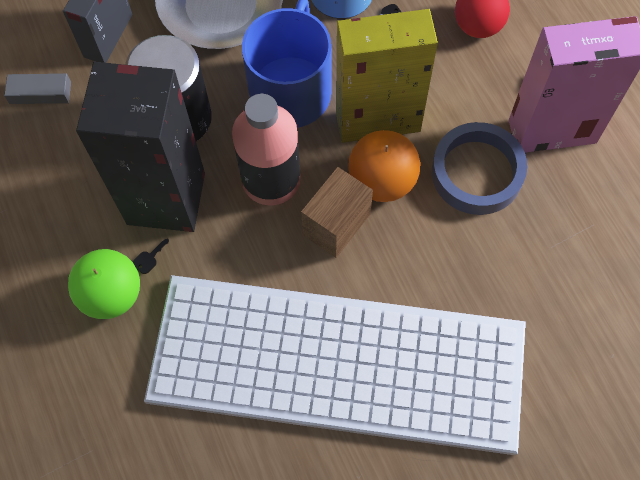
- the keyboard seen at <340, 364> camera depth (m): 0.870
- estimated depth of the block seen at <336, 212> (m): 0.882
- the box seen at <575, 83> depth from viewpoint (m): 0.847
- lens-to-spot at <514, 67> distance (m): 1.013
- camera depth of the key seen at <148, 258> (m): 0.928
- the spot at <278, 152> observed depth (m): 0.855
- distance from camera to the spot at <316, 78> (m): 0.914
